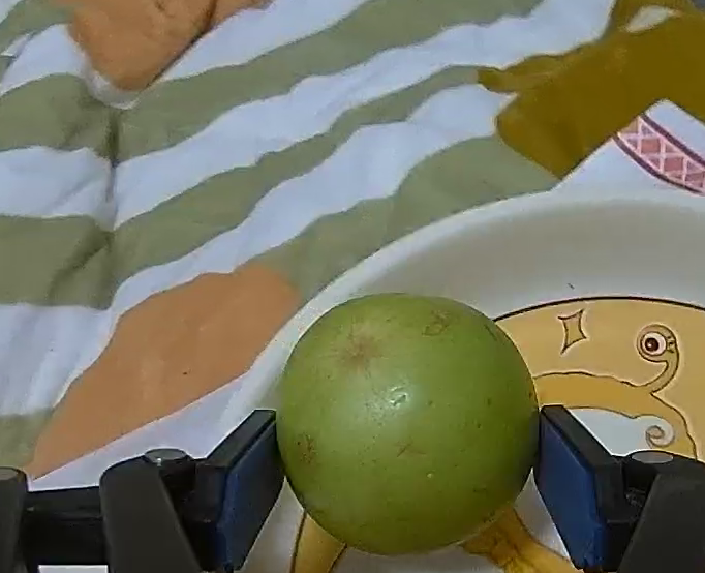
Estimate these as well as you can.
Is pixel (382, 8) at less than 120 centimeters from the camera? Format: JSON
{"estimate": true}
